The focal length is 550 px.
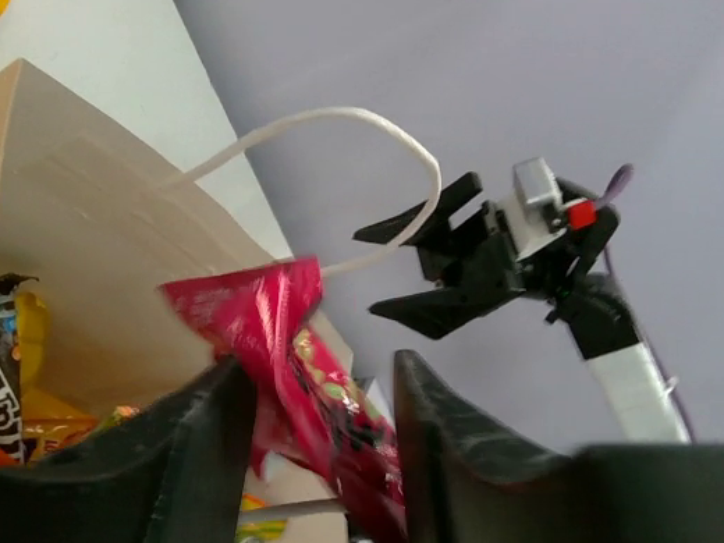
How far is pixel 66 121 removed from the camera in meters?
0.194

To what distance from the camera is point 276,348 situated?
125 mm

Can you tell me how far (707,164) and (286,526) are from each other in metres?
0.702

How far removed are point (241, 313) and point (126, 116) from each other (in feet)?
1.816

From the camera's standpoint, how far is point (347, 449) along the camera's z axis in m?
0.126

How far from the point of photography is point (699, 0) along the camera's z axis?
2.132ft

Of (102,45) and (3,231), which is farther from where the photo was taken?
(102,45)

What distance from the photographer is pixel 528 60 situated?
0.721m

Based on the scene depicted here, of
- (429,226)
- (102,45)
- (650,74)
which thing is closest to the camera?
(429,226)

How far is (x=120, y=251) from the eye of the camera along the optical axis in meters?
0.257

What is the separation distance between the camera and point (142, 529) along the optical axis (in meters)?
0.064

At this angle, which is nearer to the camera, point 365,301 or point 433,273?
point 433,273

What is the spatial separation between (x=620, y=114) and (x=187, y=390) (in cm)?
74.6

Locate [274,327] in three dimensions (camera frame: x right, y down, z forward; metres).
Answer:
(-0.020, 0.013, 0.125)

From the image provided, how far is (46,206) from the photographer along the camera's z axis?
9.07 inches

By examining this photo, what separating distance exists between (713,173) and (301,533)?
2.308 feet

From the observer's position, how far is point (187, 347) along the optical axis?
12.42 inches

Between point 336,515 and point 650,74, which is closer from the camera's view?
point 336,515

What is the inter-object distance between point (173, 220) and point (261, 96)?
629mm

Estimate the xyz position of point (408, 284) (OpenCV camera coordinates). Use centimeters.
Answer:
(7.5, 2.2, 88.6)

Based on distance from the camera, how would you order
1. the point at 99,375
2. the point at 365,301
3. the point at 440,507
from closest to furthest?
the point at 440,507 → the point at 99,375 → the point at 365,301

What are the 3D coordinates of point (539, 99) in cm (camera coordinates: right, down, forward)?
(23.3, -22.5, 73.4)

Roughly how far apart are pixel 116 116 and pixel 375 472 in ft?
1.872
